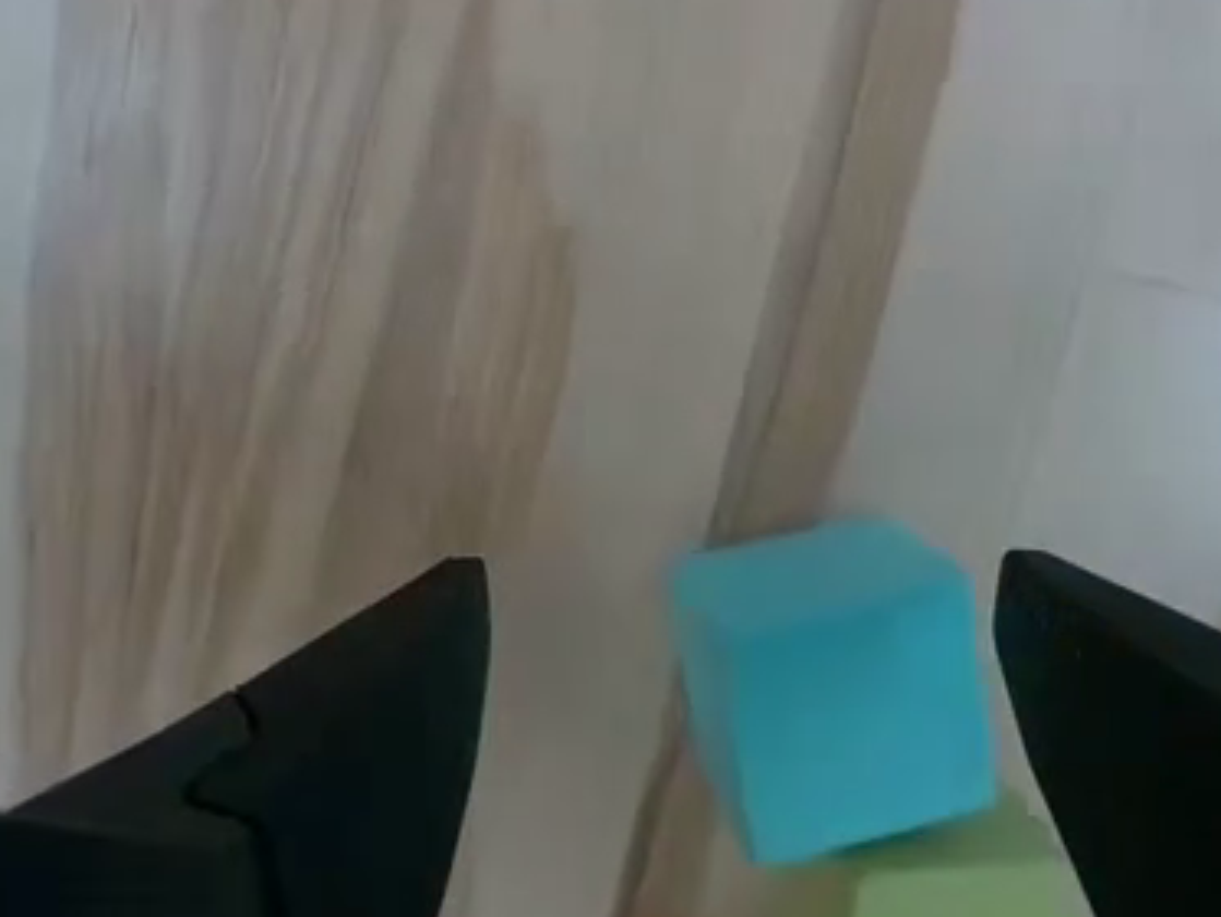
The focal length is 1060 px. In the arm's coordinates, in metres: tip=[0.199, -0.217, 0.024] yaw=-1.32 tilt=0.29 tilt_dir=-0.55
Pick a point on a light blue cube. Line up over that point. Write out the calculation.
Light blue cube: pixel (826, 610)
Where the gripper would land: (701, 562)
Gap right in the picture ≈ 0.011 m
Gap up in the picture ≈ -0.003 m
Picture right, in the arm's axes = (cos(yaw), sin(yaw)) = (cos(-1.32), sin(-1.32)) = (0.248, -0.969)
Picture up, in the arm's axes = (-sin(yaw), cos(yaw)) = (0.969, 0.248)
Move = gap right × picture right + gap up × picture up = 0.011 × (0.248, -0.969) + (-0.003) × (0.969, 0.248) = (0.000, -0.011) m
Target = tip + move = (0.199, -0.217) + (0.000, -0.011) = (0.199, -0.228) m
Length of the move = √(0.000² + (-0.011)²) = 0.011 m
Lined up to begin with (within 0.02 m)? 0.011 < 0.02, so yes
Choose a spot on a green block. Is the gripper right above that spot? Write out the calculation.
Green block: pixel (931, 915)
Where the gripper would land: (701, 562)
Gap right in the picture ≈ 0.022 m
Gap up in the picture ≈ -0.038 m
Picture right, in the arm's axes = (cos(yaw), sin(yaw)) = (cos(-1.32), sin(-1.32)) = (0.248, -0.969)
Picture up, in the arm's axes = (-sin(yaw), cos(yaw)) = (0.969, 0.248)
Move = gap right × picture right + gap up × picture up = 0.022 × (0.248, -0.969) + (-0.038) × (0.969, 0.248) = (-0.031, -0.031) m
Target = tip + move = (0.199, -0.217) + (-0.031, -0.031) = (0.168, -0.248) m
Length of the move = √((-0.031)² + (-0.031)²) = 0.044 m
Lined up (within 0.02 m)? 0.044 ≥ 0.02, so no
